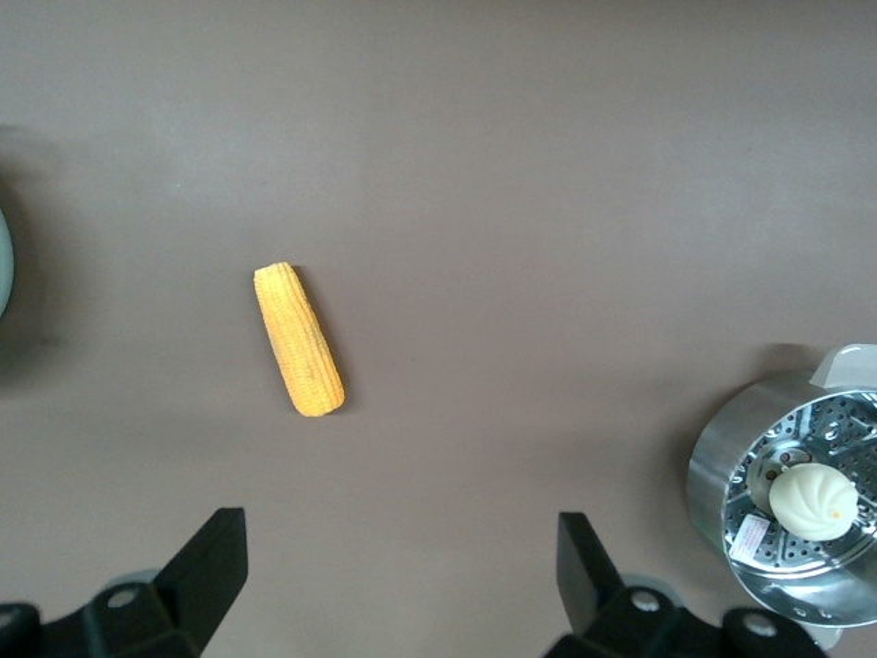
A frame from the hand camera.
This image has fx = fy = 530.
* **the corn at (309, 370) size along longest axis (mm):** 149
